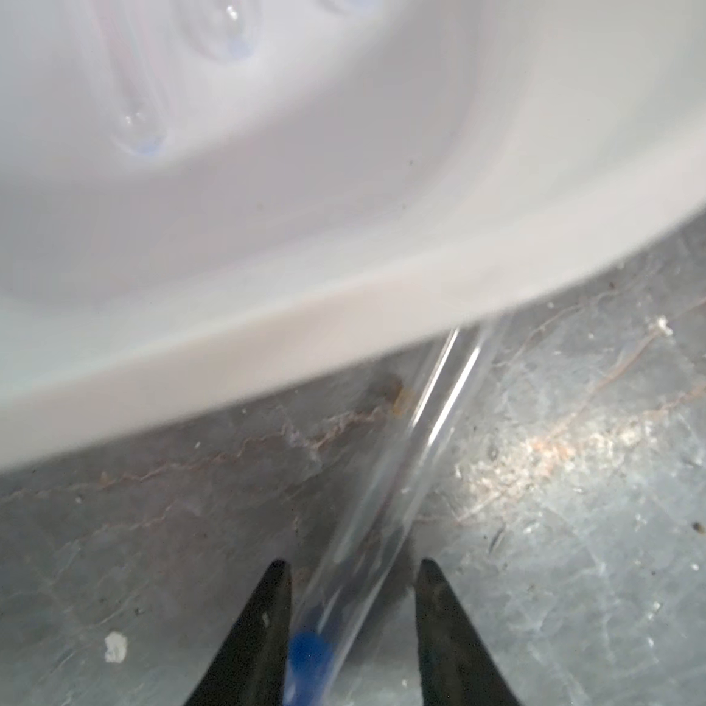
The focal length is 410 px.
### Within 0.04 m, is the end effector aimed at the test tube at pixel 399,469?
Yes

### find the forward offset of the test tube at pixel 399,469 from the fingertips along the gripper's axis
[m]
0.013 m

